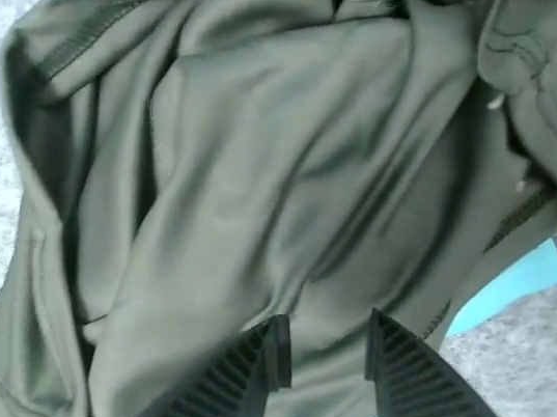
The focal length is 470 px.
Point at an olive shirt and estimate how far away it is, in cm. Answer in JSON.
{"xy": [245, 175], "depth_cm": 12.8}
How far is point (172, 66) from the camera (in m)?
0.126
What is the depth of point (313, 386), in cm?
15.2
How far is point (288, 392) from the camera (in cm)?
15.5
